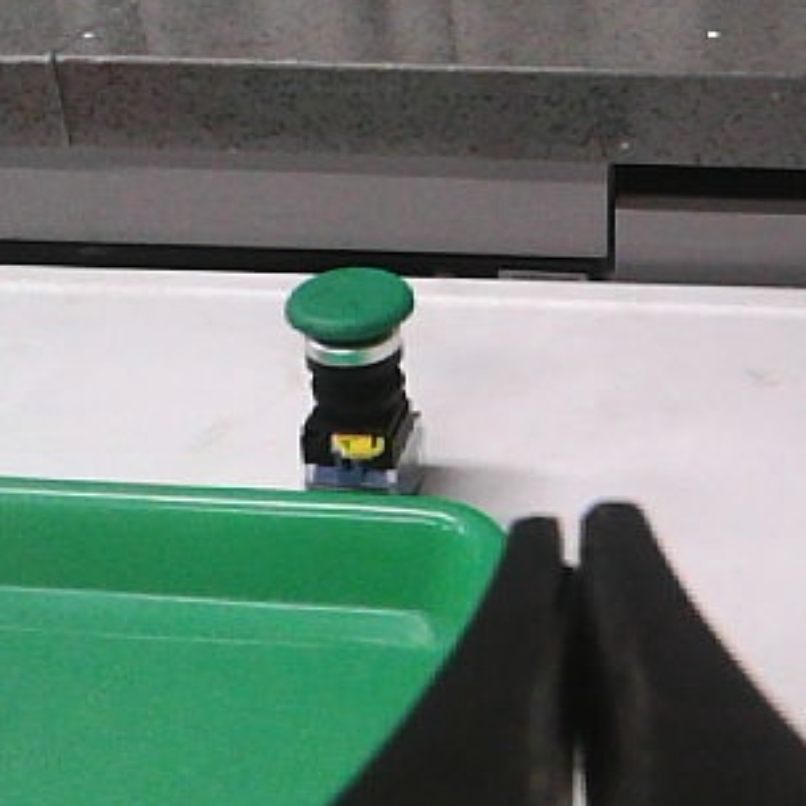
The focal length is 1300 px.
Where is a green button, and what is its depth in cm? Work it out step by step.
Location: (356, 303)
Opposite edges: (287, 306), (412, 306)
Size in pixels = 412 - 287 = 125 px
Physical size ≈ 3.6 cm
Depth = focal length × physical size / size in pixels = 1300 × 3.6 / 125 = 37.4 cm
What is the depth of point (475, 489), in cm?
43.1
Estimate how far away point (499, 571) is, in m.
0.10
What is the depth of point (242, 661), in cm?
36.1
